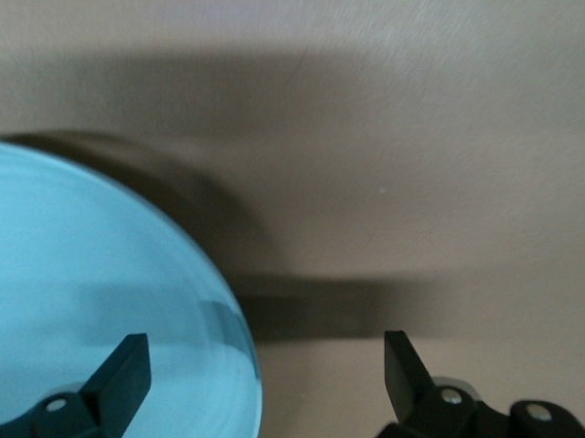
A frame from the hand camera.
My fingers reach the light blue plate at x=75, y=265 once I move 77 mm to the left, 31 mm up and 0 mm forward.
